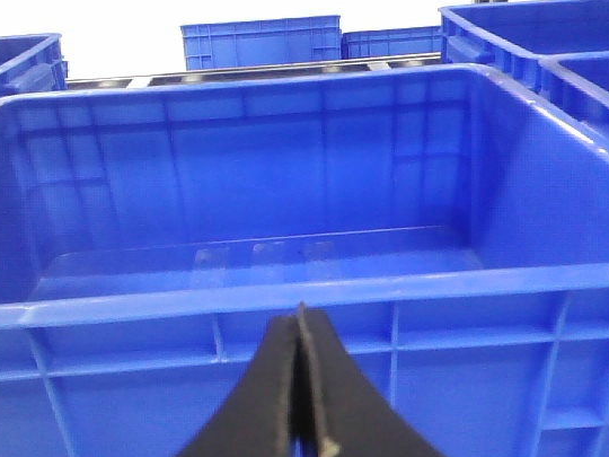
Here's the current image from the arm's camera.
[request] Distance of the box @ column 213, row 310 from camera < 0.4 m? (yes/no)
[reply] Yes
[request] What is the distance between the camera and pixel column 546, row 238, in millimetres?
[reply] Estimated at 366 mm.
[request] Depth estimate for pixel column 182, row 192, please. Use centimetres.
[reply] I'd say 51.2 cm.
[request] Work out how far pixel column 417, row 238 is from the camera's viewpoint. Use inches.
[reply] I'd say 20.9 in.
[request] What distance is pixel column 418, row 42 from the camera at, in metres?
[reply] Maybe 1.671 m.
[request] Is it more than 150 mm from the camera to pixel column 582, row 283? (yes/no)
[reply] Yes
